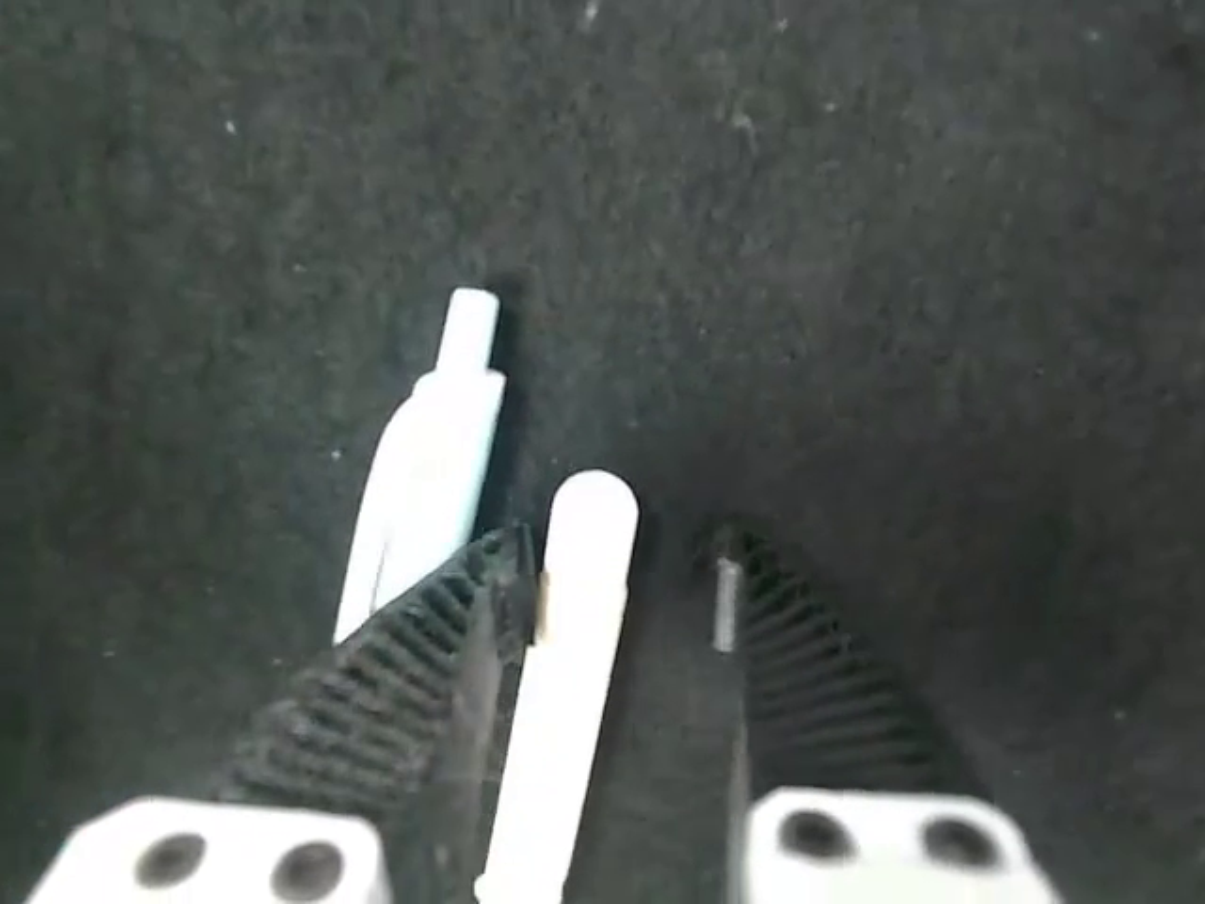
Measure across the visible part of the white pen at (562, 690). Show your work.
Real span ≈ 1.3 cm
Edges: (519, 682), (604, 699)
Span in the image = √((604 − 519)² + (699 − 682)²) = 87 px
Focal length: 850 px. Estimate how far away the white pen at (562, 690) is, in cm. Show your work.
Depth = focal length × real span / span in the image = 850 × 1.3 / 87 = 12.7 cm
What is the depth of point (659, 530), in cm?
12.5
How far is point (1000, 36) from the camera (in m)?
0.104
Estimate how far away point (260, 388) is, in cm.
11.9
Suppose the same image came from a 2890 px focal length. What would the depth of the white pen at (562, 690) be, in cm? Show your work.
Depth = focal length × real span / span in the image = 2890 × 1.3 / 87 = 43.2 cm
